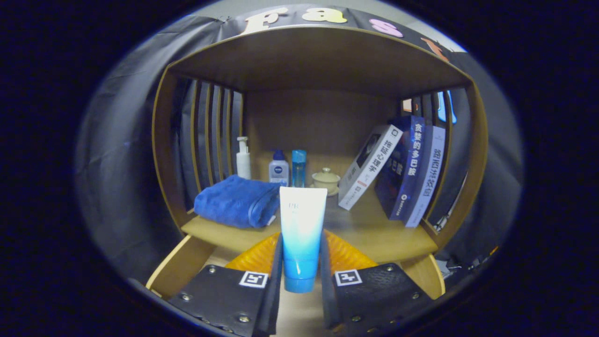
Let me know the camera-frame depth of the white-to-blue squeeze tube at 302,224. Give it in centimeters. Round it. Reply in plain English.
The white-to-blue squeeze tube at 302,224 sits 12 cm from the camera.
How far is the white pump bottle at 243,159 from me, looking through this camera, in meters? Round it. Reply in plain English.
Seen from the camera, the white pump bottle at 243,159 lies at a depth of 0.41 m.
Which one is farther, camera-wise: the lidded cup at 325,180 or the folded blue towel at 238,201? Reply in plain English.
For the lidded cup at 325,180 versus the folded blue towel at 238,201, the deeper object is the lidded cup.
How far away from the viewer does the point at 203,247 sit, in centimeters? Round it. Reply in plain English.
From the lens, the point at 203,247 is about 26 cm away.
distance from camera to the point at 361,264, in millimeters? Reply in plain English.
The point at 361,264 sits 77 mm from the camera.
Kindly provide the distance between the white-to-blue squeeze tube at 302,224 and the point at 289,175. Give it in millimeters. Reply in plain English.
The Euclidean distance from the white-to-blue squeeze tube at 302,224 to the point at 289,175 measures 364 mm.
